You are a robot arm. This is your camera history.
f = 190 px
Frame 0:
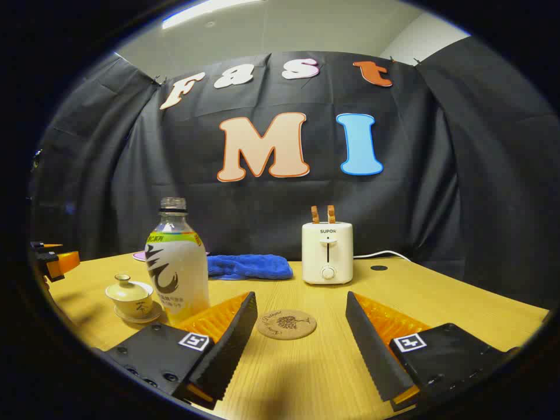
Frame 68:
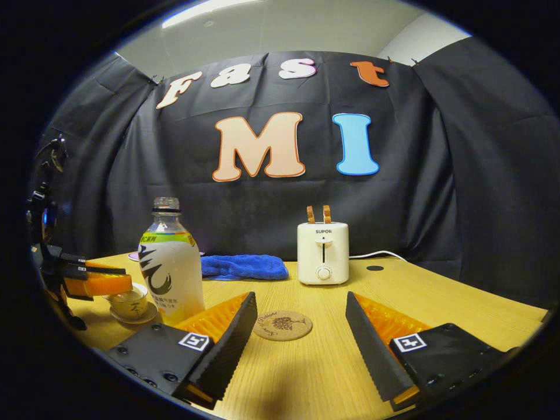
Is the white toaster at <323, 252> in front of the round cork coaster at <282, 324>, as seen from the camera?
Nope
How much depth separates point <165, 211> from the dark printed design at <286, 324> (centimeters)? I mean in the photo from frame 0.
The dark printed design at <286, 324> sits 11cm further back.
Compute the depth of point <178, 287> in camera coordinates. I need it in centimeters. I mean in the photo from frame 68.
16cm from the camera.
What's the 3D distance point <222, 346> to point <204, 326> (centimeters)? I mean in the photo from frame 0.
roughly 3cm
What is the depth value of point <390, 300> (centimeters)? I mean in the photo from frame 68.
Approximately 33cm.
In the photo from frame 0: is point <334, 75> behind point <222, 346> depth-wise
Yep
